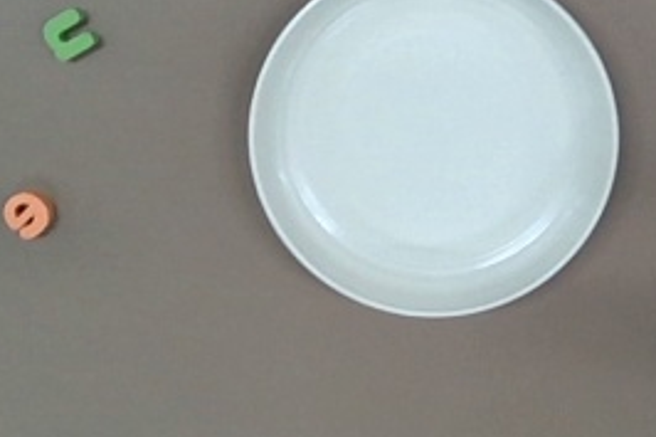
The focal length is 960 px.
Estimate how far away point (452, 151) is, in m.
0.533
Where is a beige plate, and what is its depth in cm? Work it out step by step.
Location: (432, 132)
Edge pixels: (247, 137), (620, 137)
Span in pixels = 620 - 247 = 373 px
Physical span ≈ 20.0 cm
Distance from the camera = focal length * physical span / span in pixels = 960 * 20.0 / 373 = 51.5 cm
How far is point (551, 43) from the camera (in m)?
0.511
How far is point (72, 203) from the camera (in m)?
0.548
